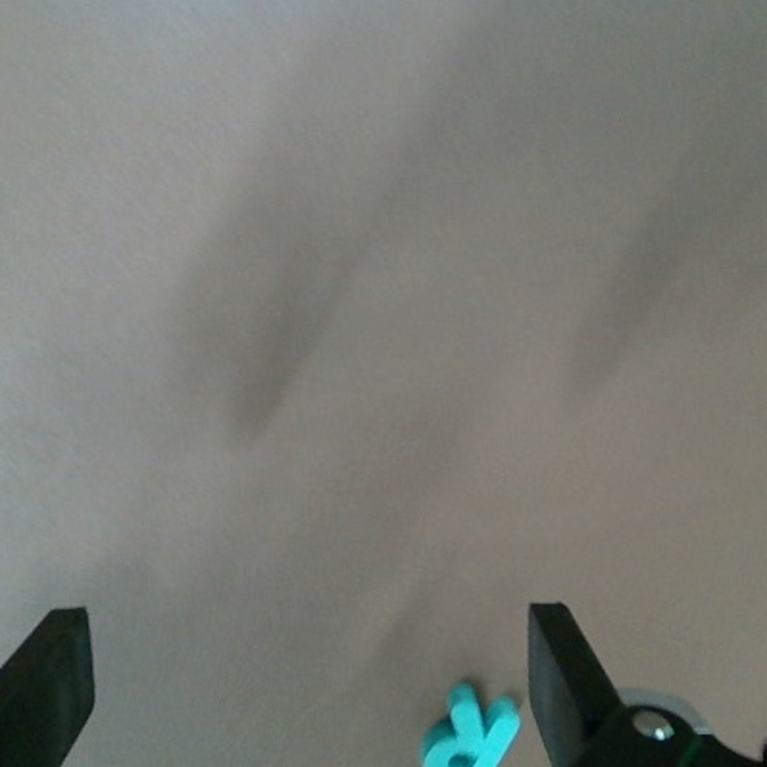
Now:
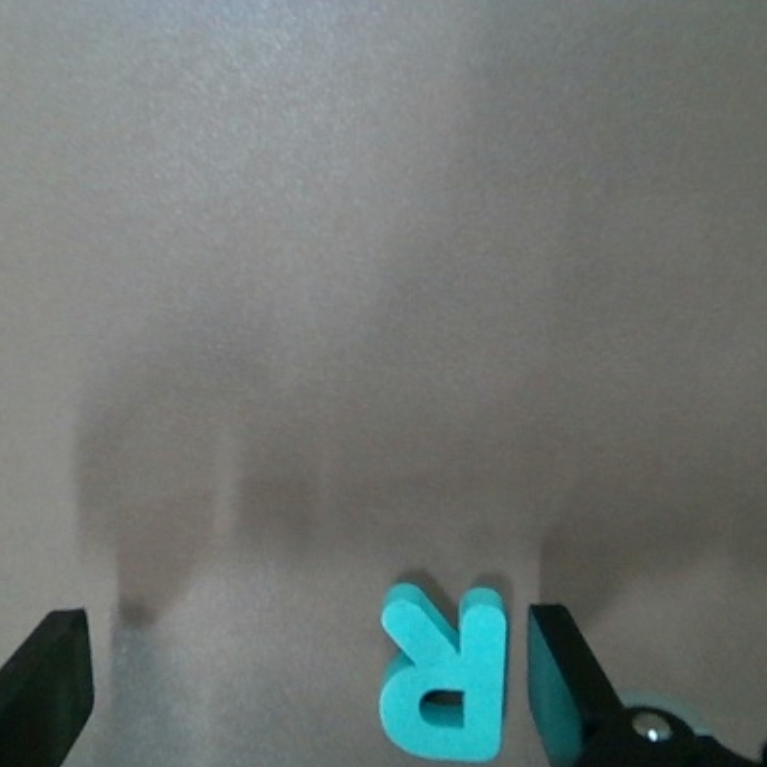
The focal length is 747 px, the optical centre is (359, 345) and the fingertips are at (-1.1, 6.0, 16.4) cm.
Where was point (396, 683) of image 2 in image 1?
[440, 746]
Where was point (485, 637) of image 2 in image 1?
[504, 734]
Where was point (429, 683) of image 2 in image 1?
[459, 749]
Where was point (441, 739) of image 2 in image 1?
out of view
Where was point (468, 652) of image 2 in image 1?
[490, 739]
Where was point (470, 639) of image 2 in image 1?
[494, 733]
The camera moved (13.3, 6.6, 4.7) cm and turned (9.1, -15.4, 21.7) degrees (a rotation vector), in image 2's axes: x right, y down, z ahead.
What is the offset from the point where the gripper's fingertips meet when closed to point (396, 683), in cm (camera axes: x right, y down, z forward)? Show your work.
Same point in image 1: (440, 746)
Lens distortion: small
With the camera's turn undone = (440, 746) rotated by (-9.1, 15.4, -21.7) degrees = (878, 850)
Parallax in x = 878 - 396 = 482 px
Pixels from centre = 878 - 359 = 519 px
Depth = (focal length × move right - pixels from centre × move ahead) / parallax = (747 × 13.3 - 519 × 4.7) / 482 = (9935.1 - 2439.3) / 482 = 7495.8 / 482 = 15.6 cm
Right of the camera = (x - centre x) × depth / focal length = (396 - 359) × 15.6 / 747 = 0.8 cm
Down from the camera = (y - centre y) × depth / focal length = (683 - 345) × 15.6 / 747 = 7.1 cm
From the fingertips = (right, down, depth) - fingertips = (0.8, 7.1, 15.6) - (-1.1, 6.0, 16.4) = (1.9, 1.1, -0.8) cm
Would closing now pinch that exact spot? maybe
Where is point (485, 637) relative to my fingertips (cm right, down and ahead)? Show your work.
Same point in image 1: (504, 734)
Lens distortion: small
With the camera's turn undone = (504, 734) rotated by (-9.1, 15.4, -21.7) degrees = (954, 816)
Parallax in x = 954 - 485 = 469 px
Pixels from centre = 954 - 359 = 595 px
Depth = (focal length × move right - pixels from centre × move ahead) / parallax = (747 × 13.3 - 595 × 4.7) / 469 = (9935.1 - 2796.5) / 469 = 7138.6 / 469 = 15.2 cm
Right of the camera = (x - centre x) × depth / focal length = (485 - 359) × 15.2 / 747 = 2.6 cm
Down from the camera = (y - centre y) × depth / focal length = (637 - 345) × 15.2 / 747 = 5.9 cm
From the fingertips = (right, down, depth) - fingertips = (2.6, 5.9, 15.2) - (-1.1, 6.0, 16.4) = (3.7, -0.1, -1.2) cm
Would closing now pinch that exact spot? maybe
